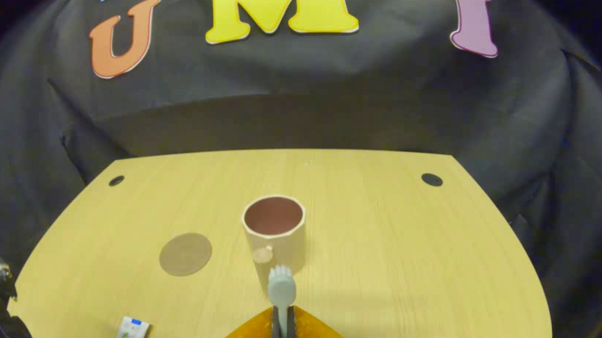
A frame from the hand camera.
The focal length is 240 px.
Tell me how far into the scene the spot at pixel <179, 201> sits, measured from the camera. [inches]
17.6
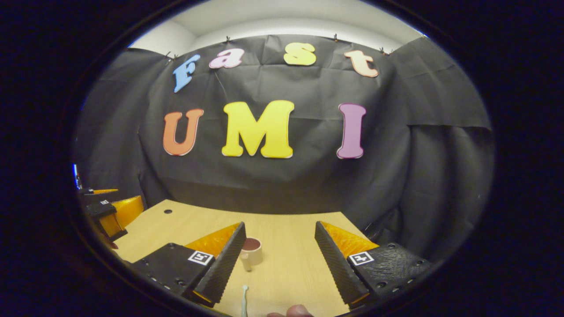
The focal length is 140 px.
Tell me how far into the scene the spot at pixel <352, 98> sits, measured from the camera. [inches]
23.9
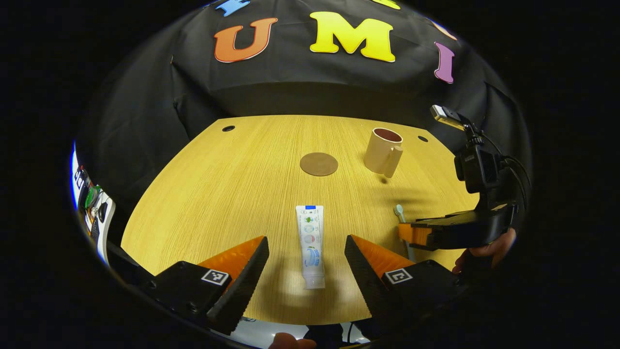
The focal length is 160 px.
Tell me how far into the scene the spot at pixel <358, 113> sits, measured from the camera. [inches]
22.6
